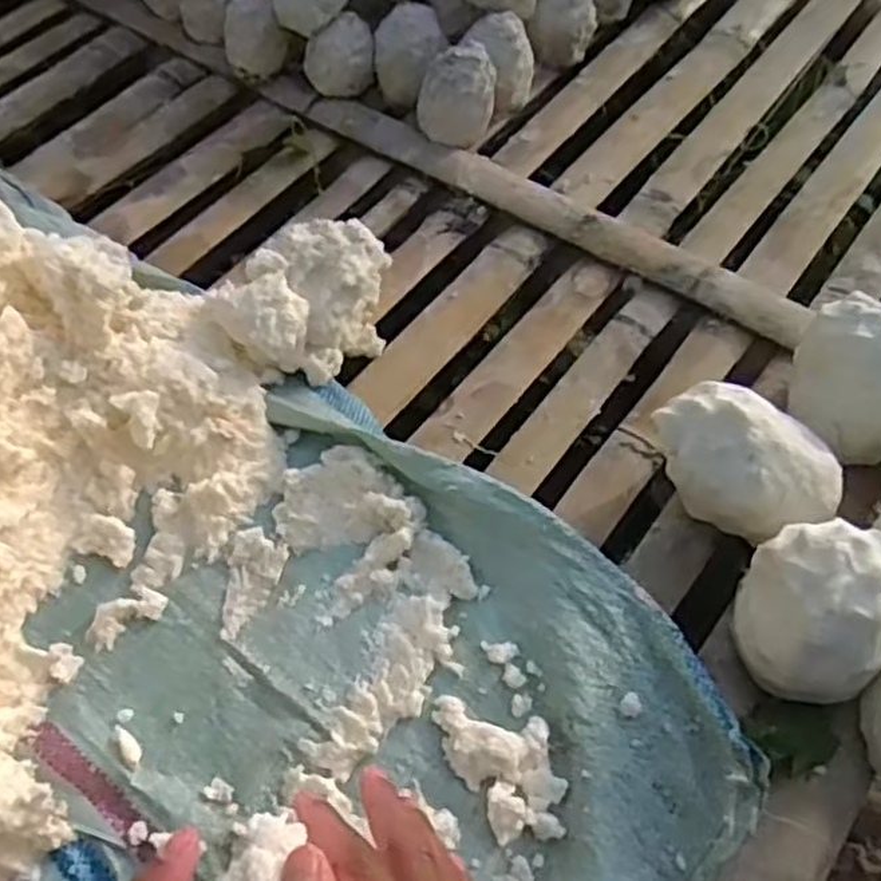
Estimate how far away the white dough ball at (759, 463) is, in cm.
55.9
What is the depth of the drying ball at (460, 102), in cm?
77.2
